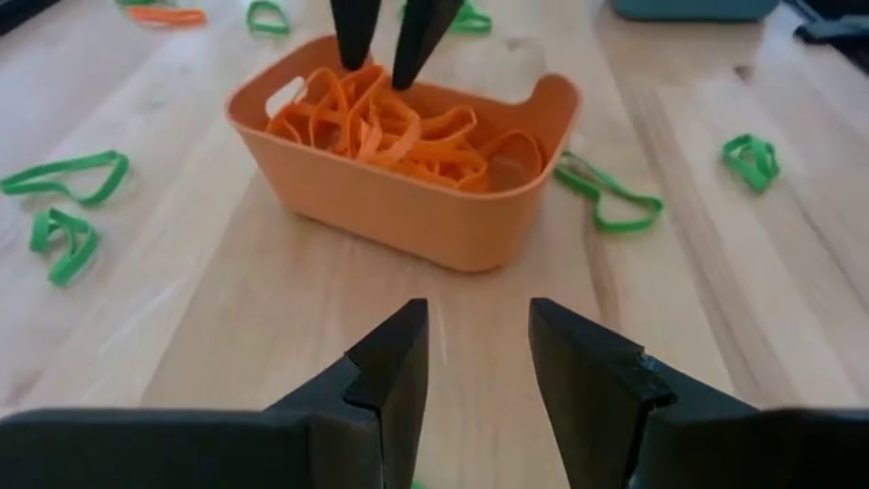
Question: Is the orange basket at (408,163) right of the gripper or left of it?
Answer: Left.

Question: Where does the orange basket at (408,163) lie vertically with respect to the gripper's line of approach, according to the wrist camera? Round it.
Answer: Up: 2 cm.

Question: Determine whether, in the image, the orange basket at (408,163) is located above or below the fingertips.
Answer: Above.

